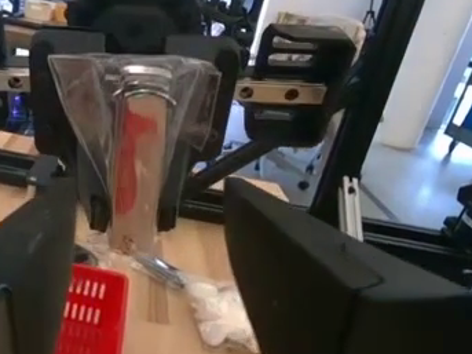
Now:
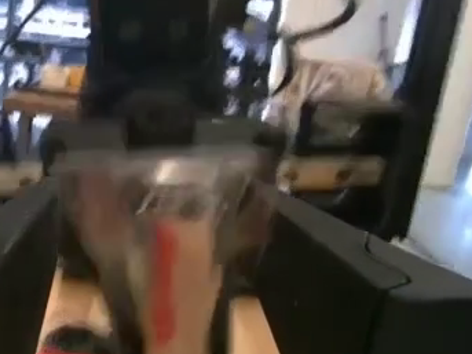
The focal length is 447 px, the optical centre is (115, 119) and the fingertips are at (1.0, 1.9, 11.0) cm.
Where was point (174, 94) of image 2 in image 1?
[151, 9]
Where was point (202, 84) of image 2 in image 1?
[179, 6]
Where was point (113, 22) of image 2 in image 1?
out of view
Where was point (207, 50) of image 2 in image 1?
out of view
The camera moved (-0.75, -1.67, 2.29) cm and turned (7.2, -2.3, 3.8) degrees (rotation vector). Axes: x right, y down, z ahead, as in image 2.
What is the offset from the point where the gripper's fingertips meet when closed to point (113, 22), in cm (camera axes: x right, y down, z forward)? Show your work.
Match in image 1: out of view, so can't triangulate
Depth: about 16.9 cm
Right of the camera = (x - centre x) * depth / focal length = (113 - 115) * 16.9 / 447 = -0.1 cm
Down from the camera = (y - centre y) * depth / focal length = (22 - 119) * 16.9 / 447 = -3.7 cm
From the fingertips = (right, down, depth) - fingertips = (-0.1, -3.7, 16.9) - (1.0, 1.9, 11.0) = (-1.1, -5.6, 5.9) cm
Between the fingers? no
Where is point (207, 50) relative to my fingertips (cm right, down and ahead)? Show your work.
Match in image 1: out of view, so can't triangulate
Depth: about 17.8 cm
Right of the camera = (x - centre x) * depth / focal length = (207 - 115) * 17.8 / 447 = 3.7 cm
Down from the camera = (y - centre y) * depth / focal length = (50 - 119) * 17.8 / 447 = -2.7 cm
From the fingertips = (right, down, depth) - fingertips = (3.7, -2.7, 17.8) - (1.0, 1.9, 11.0) = (2.7, -4.6, 6.8) cm
Between the fingers? no
